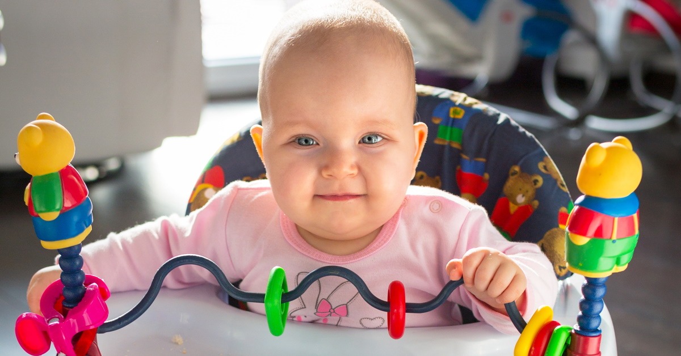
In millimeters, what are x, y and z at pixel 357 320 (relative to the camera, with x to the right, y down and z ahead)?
(18, 154, 757)

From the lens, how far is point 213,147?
2752mm

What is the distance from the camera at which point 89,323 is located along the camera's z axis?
553 mm

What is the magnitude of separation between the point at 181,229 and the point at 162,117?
1.39 metres

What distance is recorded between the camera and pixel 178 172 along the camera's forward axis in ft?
8.05

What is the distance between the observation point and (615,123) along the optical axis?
3100mm

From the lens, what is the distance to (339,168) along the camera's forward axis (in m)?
0.68

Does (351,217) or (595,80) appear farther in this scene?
(595,80)

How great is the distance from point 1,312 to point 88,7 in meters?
0.90

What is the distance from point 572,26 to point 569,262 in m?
2.58

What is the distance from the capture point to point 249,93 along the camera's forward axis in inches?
143

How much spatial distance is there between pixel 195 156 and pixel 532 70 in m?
2.09

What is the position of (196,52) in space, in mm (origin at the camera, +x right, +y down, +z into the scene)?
(-430, -376, 2090)

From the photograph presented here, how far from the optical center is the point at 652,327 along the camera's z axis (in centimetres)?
157

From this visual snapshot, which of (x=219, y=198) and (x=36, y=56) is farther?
(x=36, y=56)

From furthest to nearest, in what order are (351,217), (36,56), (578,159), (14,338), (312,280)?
1. (578,159)
2. (36,56)
3. (14,338)
4. (351,217)
5. (312,280)

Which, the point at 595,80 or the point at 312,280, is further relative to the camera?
the point at 595,80

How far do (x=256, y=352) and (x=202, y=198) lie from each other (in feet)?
1.13

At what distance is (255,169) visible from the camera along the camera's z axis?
1012 mm

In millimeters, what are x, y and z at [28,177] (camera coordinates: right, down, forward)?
(-1023, -3, 2287)

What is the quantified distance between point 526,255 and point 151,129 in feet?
5.34

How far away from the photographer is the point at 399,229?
80 centimetres

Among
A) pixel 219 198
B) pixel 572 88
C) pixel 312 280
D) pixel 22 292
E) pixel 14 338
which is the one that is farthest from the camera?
pixel 572 88
